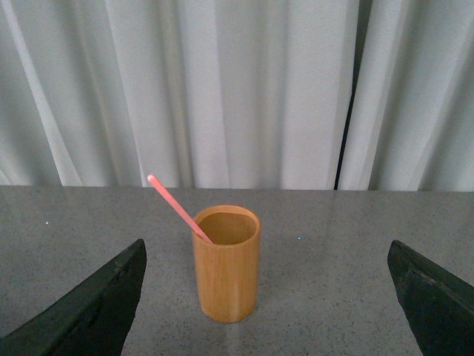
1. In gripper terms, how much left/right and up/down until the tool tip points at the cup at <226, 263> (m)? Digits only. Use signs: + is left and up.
(0.021, -0.167)
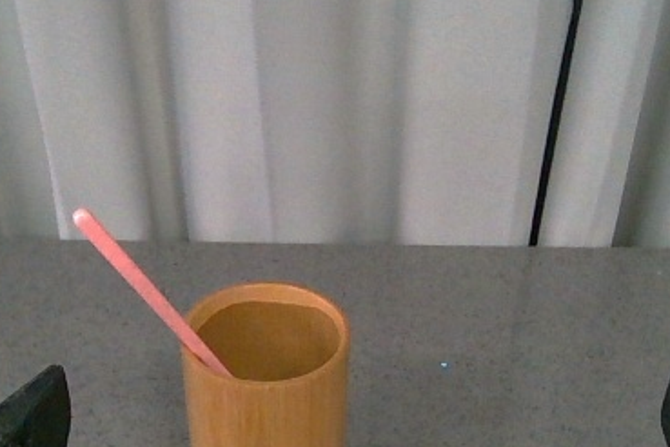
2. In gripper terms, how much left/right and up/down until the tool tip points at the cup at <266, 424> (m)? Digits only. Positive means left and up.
(0.021, -0.166)
